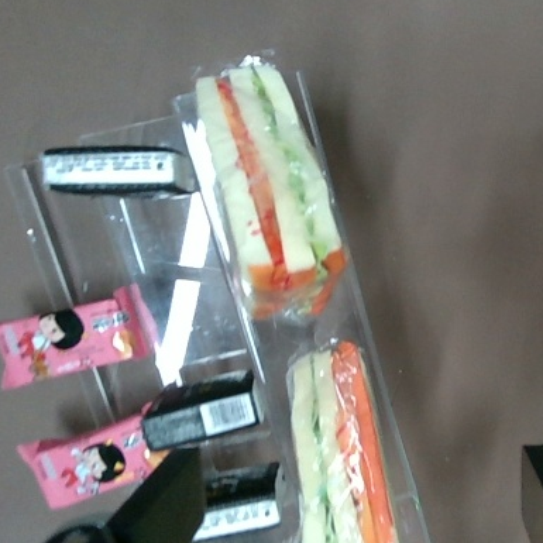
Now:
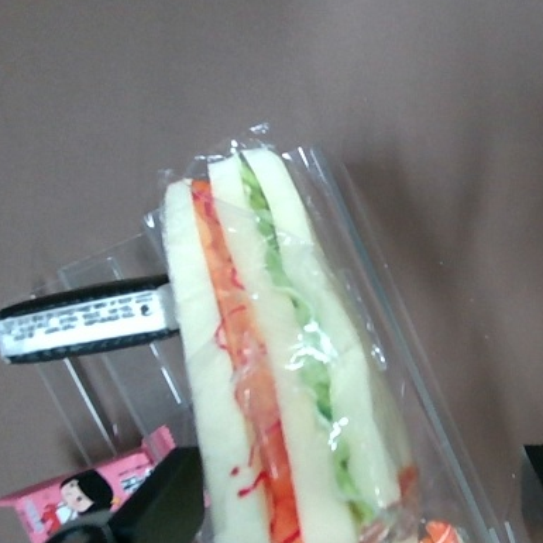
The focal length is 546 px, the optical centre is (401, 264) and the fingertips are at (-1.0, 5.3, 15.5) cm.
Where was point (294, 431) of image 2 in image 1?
[284, 210]
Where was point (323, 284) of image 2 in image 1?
[305, 144]
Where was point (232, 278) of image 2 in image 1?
[245, 135]
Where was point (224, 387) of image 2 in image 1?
[242, 186]
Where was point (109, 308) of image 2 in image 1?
[133, 160]
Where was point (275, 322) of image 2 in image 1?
[274, 158]
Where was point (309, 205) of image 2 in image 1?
[296, 104]
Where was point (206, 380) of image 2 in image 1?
[231, 182]
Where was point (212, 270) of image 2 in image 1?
[232, 128]
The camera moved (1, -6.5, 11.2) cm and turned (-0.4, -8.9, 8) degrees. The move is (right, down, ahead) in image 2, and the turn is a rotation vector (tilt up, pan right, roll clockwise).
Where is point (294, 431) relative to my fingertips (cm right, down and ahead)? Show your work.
Same point in image 1: (284, 210)
Lens distortion: small
With the camera's turn undone = (284, 210) rotated by (0.4, 8.9, -8) degrees = (364, 218)
Shift in y = 218 - 431 = -213 px
Pixels from centre = 218 - 264 = -46 px
Depth = (focal length * move down - pixels from centre * move ahead) / shift = (546 * (-6.5) - (-46) * 11.2) / (-213) = (-3549 - (-515.2)) / (-213) = -3033.8 / (-213) = 14.2 cm
Right of the camera = (x - centre x) * depth / focal length = (294 - 401) * 14.2 / 546 = -2.8 cm
Down from the camera = (y - centre y) * depth / focal length = (431 - 264) * 14.2 / 546 = 4.3 cm
From the fingertips = (right, down, depth) - fingertips = (-2.8, 4.3, 14.2) - (-1.0, 5.3, 15.5) = (-1.8, -1.0, -1.3) cm
Would the fingertips close on that exact spot? maybe
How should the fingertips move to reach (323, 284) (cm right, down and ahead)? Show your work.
Same point in image 1: (305, 144)
Lens distortion: small
With the camera's turn undone = (305, 144) rotated by (0.4, 8.9, -8) degrees = (375, 151)
Shift in y = 151 - 284 = -133 px
Pixels from centre = 151 - 264 = -113 px
Depth = (focal length * move down - pixels from centre * move ahead) / shift = (546 * (-6.5) - (-113) * 11.2) / (-133) = (-3549 - (-1265.6)) / (-133) = -2283.4 / (-133) = 17.2 cm
Right of the camera = (x - centre x) * depth / focal length = (323 - 401) * 17.2 / 546 = -2.5 cm
Down from the camera = (y - centre y) * depth / focal length = (284 - 264) * 17.2 / 546 = 0.6 cm
From the fingertips = (right, down, depth) - fingertips = (-2.5, 0.6, 17.2) - (-1.0, 5.3, 15.5) = (-1.5, -4.7, 1.7) cm
Would the fingertips close on that exact spot? no
